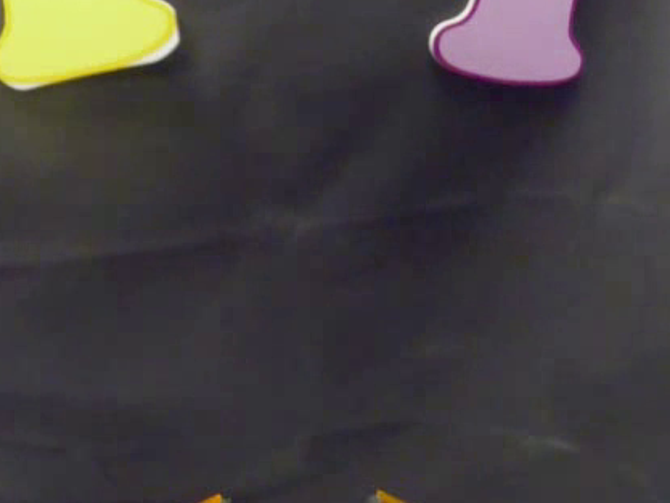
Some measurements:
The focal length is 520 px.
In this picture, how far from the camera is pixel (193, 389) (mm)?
around 511 millimeters

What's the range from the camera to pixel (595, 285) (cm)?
around 43.5 centimeters

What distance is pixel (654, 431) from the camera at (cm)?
around 45.8 centimeters

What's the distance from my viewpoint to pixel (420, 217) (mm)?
around 425 millimeters

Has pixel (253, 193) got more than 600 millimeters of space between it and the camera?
no

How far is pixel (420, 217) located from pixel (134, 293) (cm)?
around 26.7 centimeters

